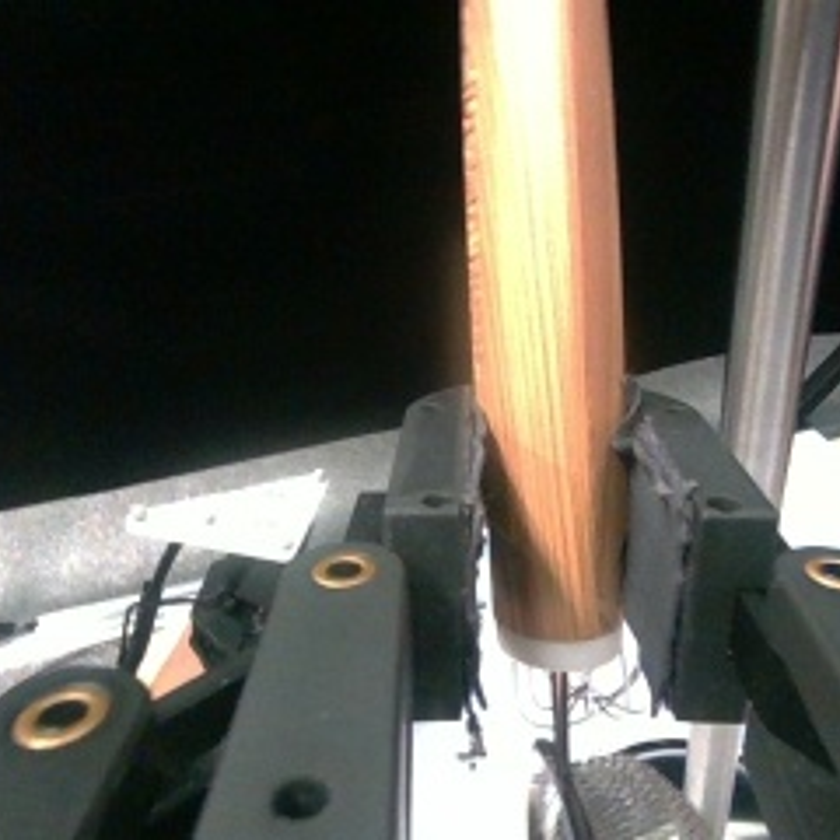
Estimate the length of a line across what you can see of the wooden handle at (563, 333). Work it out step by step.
True size ≈ 1.9 cm
Opposite edges: (475, 337), (622, 331)
Size in the image = √((622 − 475)² + (337 − 331)²) = 147 px
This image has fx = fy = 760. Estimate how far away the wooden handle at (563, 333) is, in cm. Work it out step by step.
Depth = focal length × true size / size in the image = 760 × 1.9 / 147 = 9.8 cm
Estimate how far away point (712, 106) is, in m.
1.22
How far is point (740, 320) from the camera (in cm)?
17.7
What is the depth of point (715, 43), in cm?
116.7
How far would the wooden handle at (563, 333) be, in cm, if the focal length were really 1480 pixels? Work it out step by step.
Depth = focal length × true size / size in the image = 1480 × 1.9 / 147 = 19.1 cm
